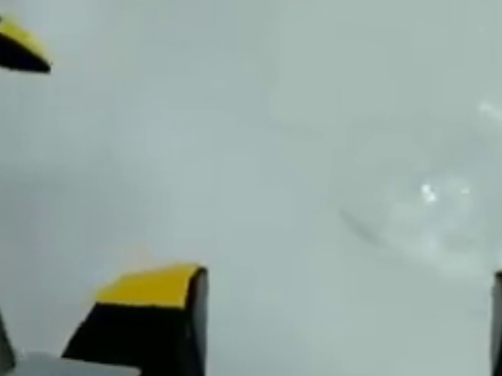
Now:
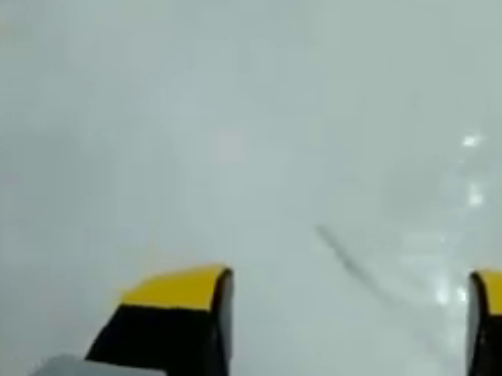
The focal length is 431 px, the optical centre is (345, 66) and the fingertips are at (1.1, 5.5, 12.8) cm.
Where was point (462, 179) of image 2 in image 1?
[444, 173]
